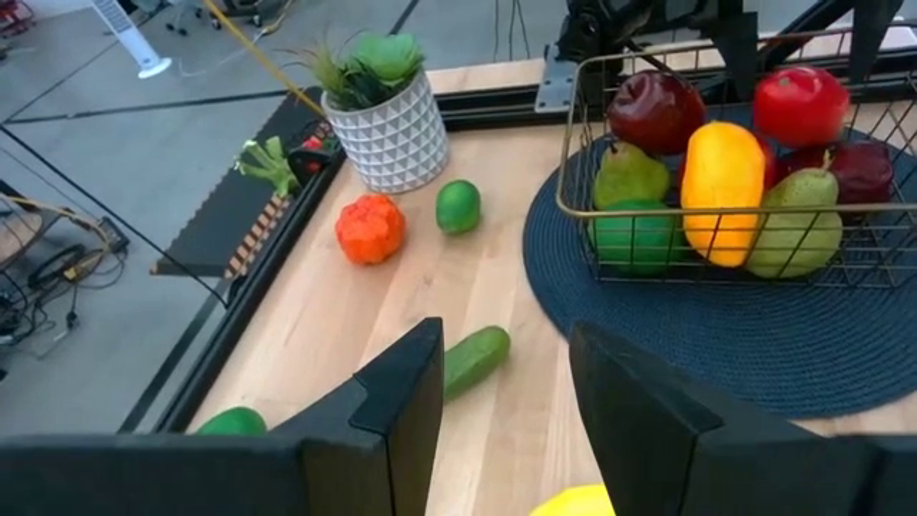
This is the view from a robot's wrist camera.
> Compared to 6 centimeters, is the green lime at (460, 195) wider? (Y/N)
N.
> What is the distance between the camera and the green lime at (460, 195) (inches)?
19.8 inches.
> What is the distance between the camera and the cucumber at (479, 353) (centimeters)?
38.7 centimeters.
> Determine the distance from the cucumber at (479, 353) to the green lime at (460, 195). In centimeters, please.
18.8 centimeters.
